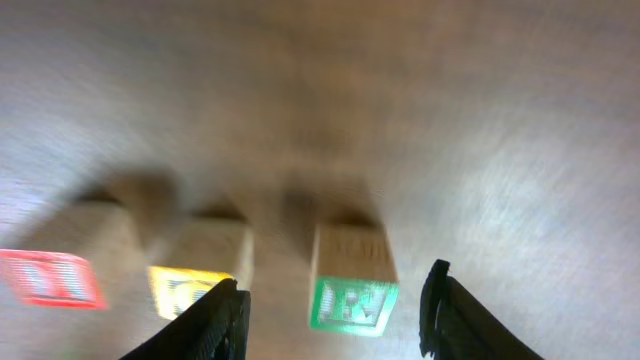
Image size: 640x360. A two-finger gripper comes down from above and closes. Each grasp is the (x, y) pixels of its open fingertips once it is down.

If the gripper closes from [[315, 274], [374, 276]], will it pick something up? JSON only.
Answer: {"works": false, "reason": "too_narrow"}

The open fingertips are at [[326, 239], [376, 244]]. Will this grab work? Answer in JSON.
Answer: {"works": false, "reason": "too_narrow"}

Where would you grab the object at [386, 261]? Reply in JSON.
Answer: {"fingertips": [[284, 254], [408, 266]]}

